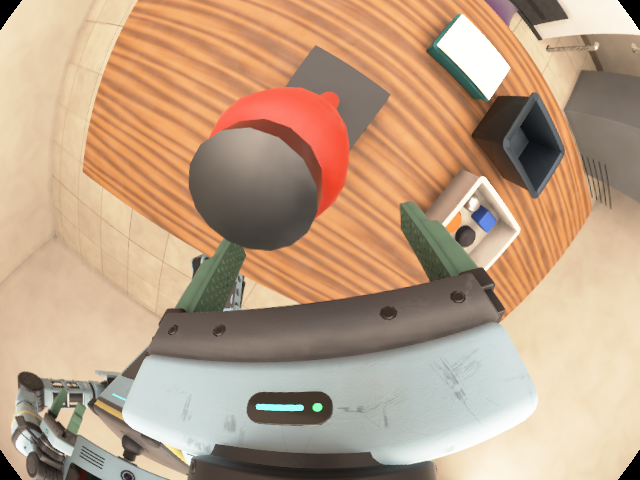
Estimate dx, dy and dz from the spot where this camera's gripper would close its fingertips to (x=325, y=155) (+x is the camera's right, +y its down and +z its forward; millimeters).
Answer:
(3, -21, -81)

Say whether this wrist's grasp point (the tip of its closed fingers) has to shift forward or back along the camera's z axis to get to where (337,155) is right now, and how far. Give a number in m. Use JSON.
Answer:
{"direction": "back", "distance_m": 0.077}

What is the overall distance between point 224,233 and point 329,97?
0.686 feet

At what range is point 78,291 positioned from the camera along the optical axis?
1.436 metres

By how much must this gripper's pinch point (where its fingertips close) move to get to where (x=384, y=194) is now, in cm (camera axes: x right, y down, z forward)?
(14.8, -9.7, 35.1)

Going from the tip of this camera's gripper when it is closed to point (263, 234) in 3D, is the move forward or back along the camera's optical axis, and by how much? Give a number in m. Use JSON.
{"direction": "back", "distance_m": 0.079}

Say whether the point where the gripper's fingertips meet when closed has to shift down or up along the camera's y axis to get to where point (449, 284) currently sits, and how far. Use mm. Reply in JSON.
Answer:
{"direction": "down", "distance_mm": 19}

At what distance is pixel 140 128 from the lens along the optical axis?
0.407m

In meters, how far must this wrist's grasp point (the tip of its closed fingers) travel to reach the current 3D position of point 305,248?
0.425

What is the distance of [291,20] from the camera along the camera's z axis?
1.025ft

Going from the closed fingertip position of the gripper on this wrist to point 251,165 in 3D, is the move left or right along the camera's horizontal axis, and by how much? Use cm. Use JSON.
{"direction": "left", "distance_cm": 1.7}

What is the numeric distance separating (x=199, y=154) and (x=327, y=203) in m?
0.048

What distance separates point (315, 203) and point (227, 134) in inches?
1.25

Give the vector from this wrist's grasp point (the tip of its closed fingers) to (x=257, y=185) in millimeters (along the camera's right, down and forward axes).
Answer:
(-16, -9, -91)

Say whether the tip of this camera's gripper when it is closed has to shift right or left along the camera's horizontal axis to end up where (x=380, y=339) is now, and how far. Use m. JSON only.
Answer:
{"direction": "right", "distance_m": 0.016}

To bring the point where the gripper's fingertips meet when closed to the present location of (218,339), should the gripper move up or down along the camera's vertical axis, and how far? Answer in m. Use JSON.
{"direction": "down", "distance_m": 0.036}

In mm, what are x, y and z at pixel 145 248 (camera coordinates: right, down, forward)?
(-1491, 73, 1578)

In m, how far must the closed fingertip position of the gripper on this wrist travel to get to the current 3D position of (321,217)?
0.384

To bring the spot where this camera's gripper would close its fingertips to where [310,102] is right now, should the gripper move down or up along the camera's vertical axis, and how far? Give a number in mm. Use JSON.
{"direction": "up", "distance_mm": 41}

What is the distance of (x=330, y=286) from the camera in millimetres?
637
